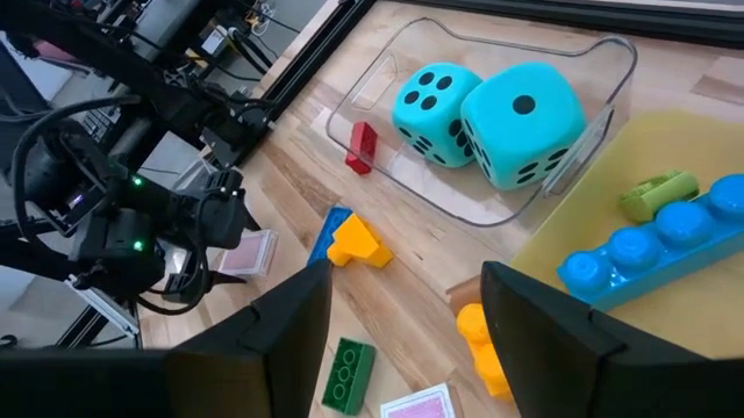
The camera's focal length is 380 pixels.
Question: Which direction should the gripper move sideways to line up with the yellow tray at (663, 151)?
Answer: right

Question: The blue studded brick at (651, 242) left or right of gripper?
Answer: right

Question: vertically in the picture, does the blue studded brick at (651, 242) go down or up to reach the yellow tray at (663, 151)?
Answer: up

